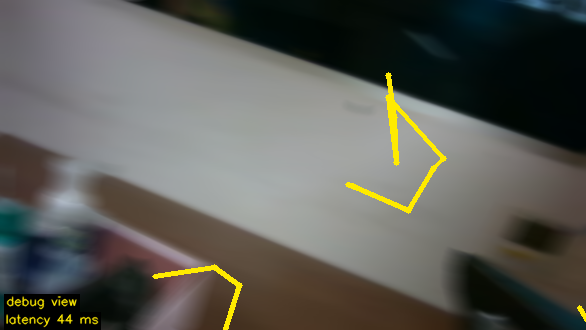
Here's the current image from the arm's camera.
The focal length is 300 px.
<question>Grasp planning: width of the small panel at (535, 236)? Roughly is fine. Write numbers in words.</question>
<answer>Five centimetres.</answer>
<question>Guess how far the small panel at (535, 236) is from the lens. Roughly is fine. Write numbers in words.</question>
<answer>Fifty-eight centimetres.</answer>
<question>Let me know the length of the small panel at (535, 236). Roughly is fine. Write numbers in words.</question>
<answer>Eight centimetres.</answer>
